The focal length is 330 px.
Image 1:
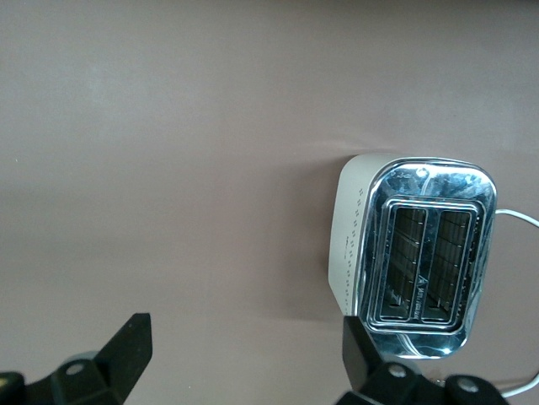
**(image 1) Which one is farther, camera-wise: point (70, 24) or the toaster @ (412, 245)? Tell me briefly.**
Point (70, 24), by depth.

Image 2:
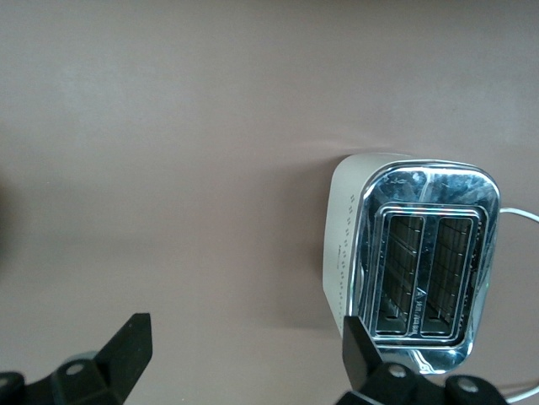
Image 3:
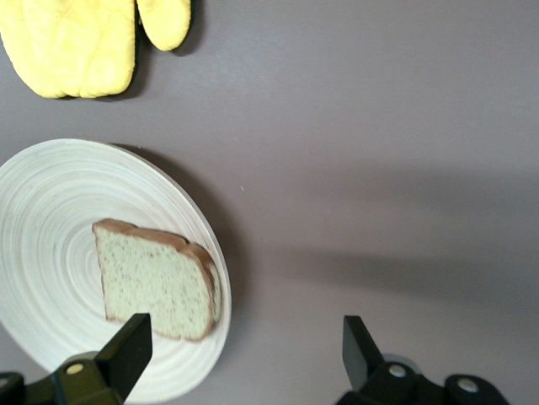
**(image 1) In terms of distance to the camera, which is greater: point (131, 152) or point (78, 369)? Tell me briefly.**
Point (131, 152) is farther.

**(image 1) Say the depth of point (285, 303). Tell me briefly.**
Roughly 57.6cm from the viewpoint.

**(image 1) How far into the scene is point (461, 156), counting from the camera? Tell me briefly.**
Depth: 53.5cm.

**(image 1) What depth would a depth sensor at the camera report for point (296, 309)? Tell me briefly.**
It's 57.8cm away.

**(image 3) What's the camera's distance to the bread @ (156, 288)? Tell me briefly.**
It's about 31.8cm away.

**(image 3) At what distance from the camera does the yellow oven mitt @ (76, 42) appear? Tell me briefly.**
Close to 29.2cm.

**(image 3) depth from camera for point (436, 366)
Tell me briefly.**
Depth: 32.1cm.

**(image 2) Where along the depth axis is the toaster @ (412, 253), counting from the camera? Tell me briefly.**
Somewhere near 35.7cm.

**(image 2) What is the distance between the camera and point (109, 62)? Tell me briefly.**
46.6cm, roughly.

